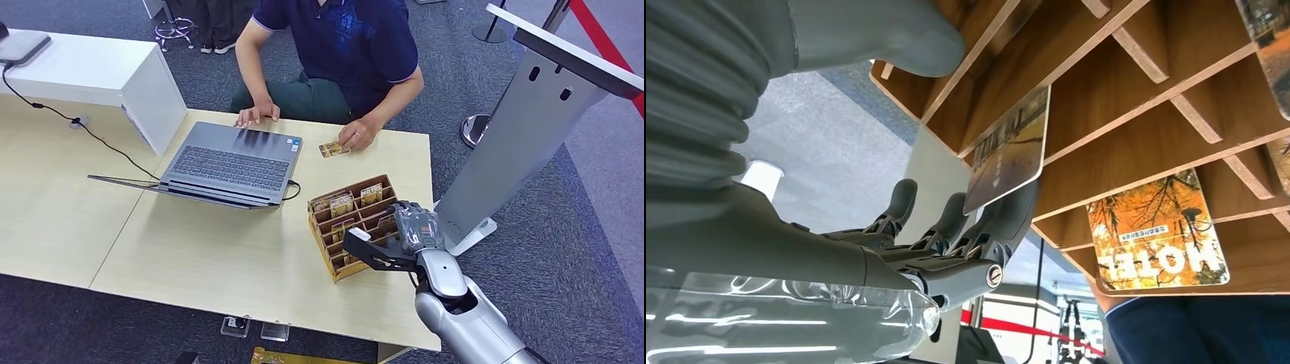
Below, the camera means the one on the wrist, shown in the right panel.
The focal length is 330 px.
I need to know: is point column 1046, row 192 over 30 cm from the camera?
no

